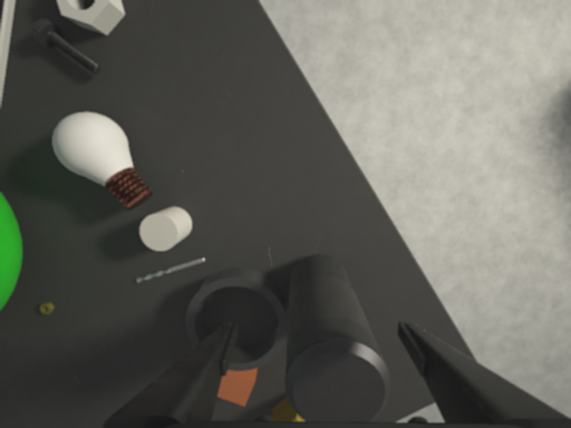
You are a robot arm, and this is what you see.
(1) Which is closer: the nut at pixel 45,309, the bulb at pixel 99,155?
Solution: The bulb.
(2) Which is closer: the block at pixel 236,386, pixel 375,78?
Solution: The block at pixel 236,386.
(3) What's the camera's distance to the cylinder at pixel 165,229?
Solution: 23.6 cm.
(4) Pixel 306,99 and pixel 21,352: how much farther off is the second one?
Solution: 5.7 cm.
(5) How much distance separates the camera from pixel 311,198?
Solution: 26.0 cm.
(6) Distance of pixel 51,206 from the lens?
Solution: 27.0 cm.
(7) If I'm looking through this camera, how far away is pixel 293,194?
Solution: 26.0 cm.
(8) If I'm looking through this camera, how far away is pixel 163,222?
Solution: 23.5 cm.
